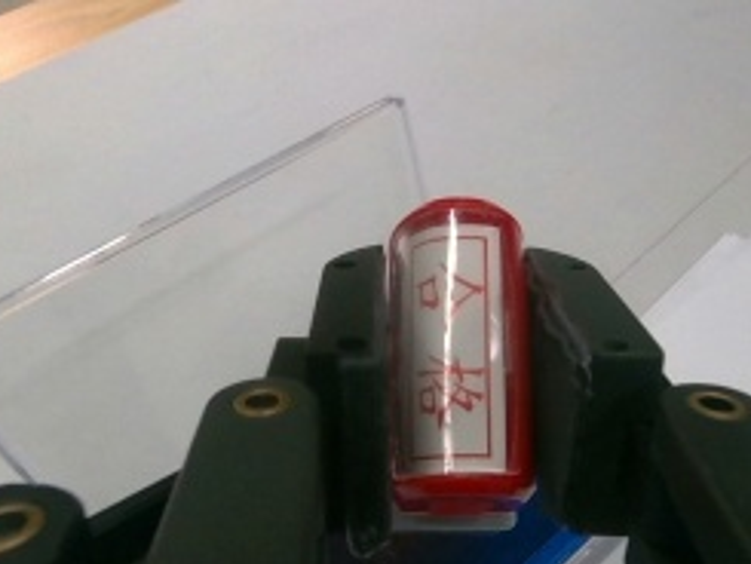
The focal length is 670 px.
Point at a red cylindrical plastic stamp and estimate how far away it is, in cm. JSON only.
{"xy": [458, 311], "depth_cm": 10.2}
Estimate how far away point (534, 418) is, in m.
0.102
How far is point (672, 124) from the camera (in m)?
0.325
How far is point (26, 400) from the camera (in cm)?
23.9
